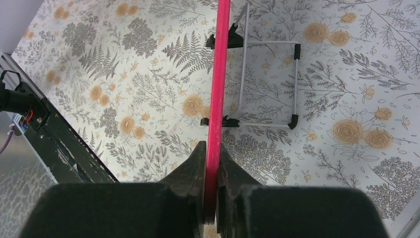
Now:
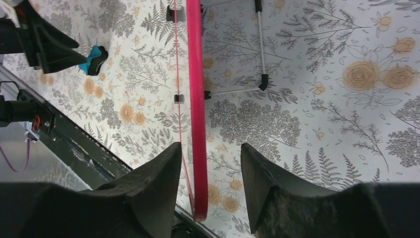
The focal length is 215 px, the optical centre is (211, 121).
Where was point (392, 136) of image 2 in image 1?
[369, 188]
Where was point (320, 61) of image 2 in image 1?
[315, 113]
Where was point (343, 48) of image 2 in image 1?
[335, 106]
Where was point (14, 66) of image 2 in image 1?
[23, 59]
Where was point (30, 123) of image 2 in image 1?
[19, 116]
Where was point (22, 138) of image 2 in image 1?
[5, 130]
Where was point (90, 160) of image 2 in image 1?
[74, 164]
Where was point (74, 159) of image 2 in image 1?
[56, 161]
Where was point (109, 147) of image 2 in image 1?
[99, 154]
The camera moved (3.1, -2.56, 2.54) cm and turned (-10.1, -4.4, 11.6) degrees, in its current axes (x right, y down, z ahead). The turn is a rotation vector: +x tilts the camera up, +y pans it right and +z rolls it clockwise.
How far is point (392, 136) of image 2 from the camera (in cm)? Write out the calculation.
Match in image 1: (369, 188)
Lens distortion: small
Without the rotation = (369, 188) rotated by (10.1, 4.4, -11.6) degrees = (398, 116)
Parallax in y = 116 − 136 = -20 px
Pixels from centre = 116 − 121 = -5 px
Depth = (focal length × move down − pixels from centre × move ahead) ÷ parallax = (215 × (-2.56) − (-5) × 2.54) ÷ (-20) = (-550.4 − (-12.7)) ÷ (-20) = -537.7 ÷ (-20) = 26.9 cm
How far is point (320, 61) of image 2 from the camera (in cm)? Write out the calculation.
Match in image 1: (315, 113)
Lens distortion: small
Without the rotation = (315, 113) rotated by (10.1, 4.4, -11.6) degrees = (332, 49)
Parallax in x = 332 − 320 = 12 px
Pixels from centre = 332 − 211 = 121 px
Depth = (focal length × move right − pixels from centre × move ahead) ÷ parallax = (215 × 3.1 − 121 × 2.54) ÷ 12 = (666.5 − 307.34) ÷ 12 = 359.16 ÷ 12 = 29.9 cm
